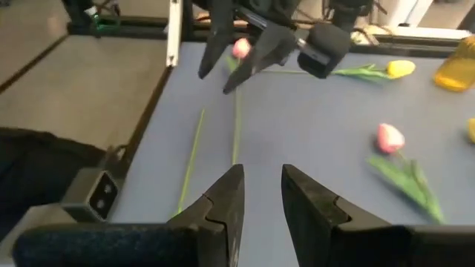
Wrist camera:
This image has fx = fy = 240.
Which way should I jog the tool to line it up with the pink tulip seen at (390,136), left or right? Answer in a sentence. Answer: The answer is right.
how much further does the gripper need to advance to be level with the pink tulip seen at (390,136)
Tell me briefly. Answer: Something like 22.4 centimetres.
